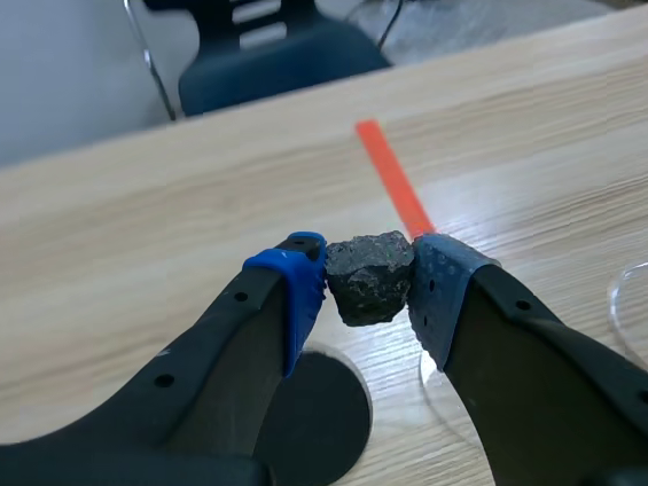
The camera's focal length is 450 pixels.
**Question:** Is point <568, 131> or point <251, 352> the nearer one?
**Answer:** point <251, 352>

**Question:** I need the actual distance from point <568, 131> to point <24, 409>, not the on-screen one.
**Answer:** 46.9cm

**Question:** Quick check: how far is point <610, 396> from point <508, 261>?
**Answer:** 27.4cm

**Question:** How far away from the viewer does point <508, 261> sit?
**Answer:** 32.6cm

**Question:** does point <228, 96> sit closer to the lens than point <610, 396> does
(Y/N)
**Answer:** N

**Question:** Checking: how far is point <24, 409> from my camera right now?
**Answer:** 28.3cm

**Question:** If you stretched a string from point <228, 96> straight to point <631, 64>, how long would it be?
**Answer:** 70.1cm

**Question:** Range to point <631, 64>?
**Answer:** 44.1cm

